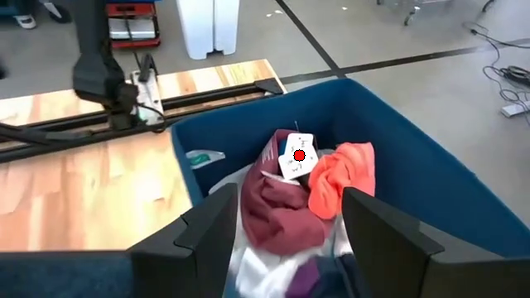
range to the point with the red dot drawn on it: 34.2 cm.
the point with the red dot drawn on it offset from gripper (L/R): Right 3.1 cm.
